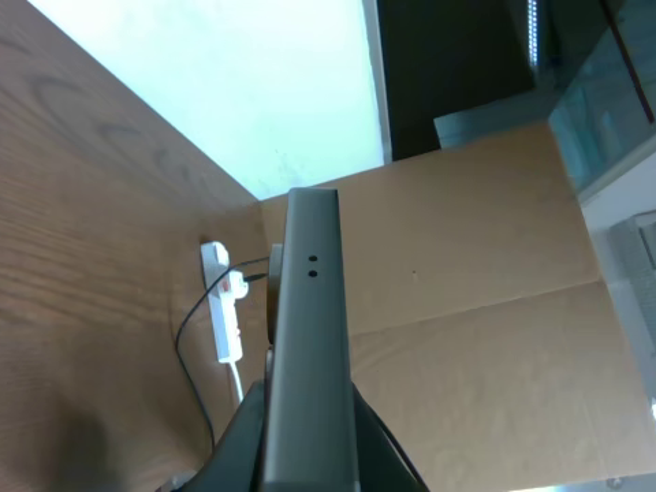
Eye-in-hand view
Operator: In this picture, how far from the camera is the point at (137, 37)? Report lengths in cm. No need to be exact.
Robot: 56 cm
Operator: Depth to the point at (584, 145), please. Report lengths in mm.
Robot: 3323 mm
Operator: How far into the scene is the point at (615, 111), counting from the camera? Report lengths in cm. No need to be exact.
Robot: 304 cm
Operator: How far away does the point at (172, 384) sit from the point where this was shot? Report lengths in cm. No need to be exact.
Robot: 58 cm
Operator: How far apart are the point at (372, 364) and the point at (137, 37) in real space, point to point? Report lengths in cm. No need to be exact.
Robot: 85 cm
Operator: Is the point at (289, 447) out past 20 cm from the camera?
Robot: no
